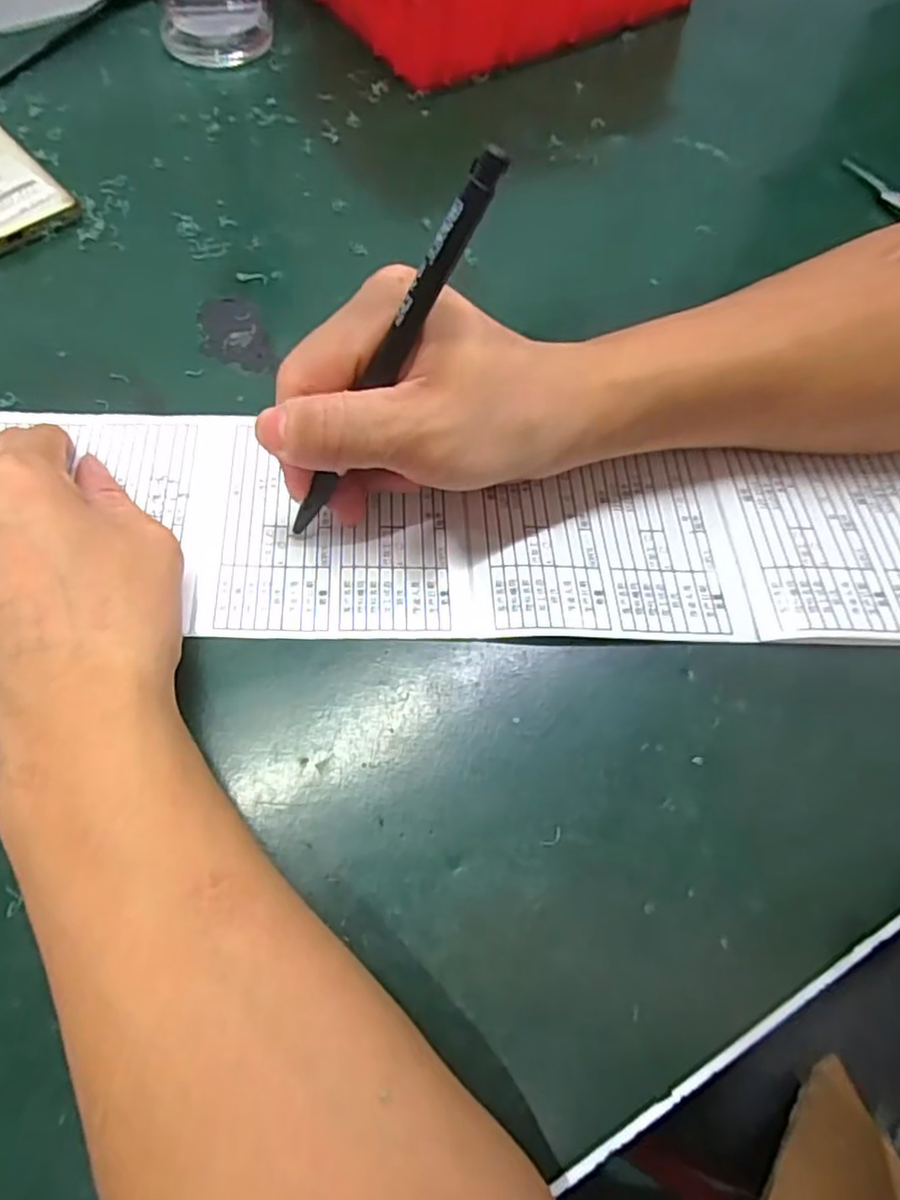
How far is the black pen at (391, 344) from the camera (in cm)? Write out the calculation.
Edge pixels: (501, 149), (295, 535)
Real span across the view ≈ 13.9 cm
Span in pixels = √((501 − 295)² + (535 − 149)²) = 438 px
Focal length ≈ 670 px
Distance = focal length × real span ÷ span in pixels = 670 × 13.9 ÷ 438 = 21.3 cm
